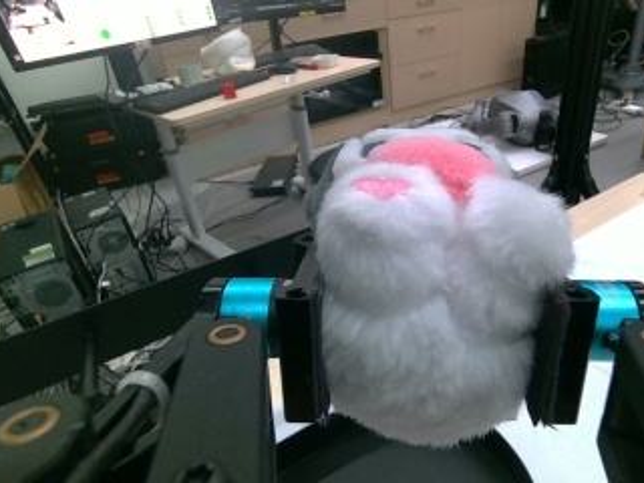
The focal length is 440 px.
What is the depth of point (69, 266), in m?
1.181
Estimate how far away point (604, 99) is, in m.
3.011
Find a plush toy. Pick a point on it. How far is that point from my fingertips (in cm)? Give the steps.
Where the fingertips would meet: pixel (411, 270), depth ≈ 11.4 cm
Plush toy: pixel (435, 292), depth ≈ 7.6 cm
Ahead = object depth − fingertip depth = 7.6 − 11.4 = -3.8 cm
Right of the fingertips ≈ 0.1 cm
Down from the fingertips ≈ 0.1 cm
Total distance = √(ahead² + right² + down²) = √((-3.8)² + 0.1² + 0.1²) = 3.8 cm
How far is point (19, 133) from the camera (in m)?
2.143
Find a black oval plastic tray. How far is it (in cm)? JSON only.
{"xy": [421, 457], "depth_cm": 30.3}
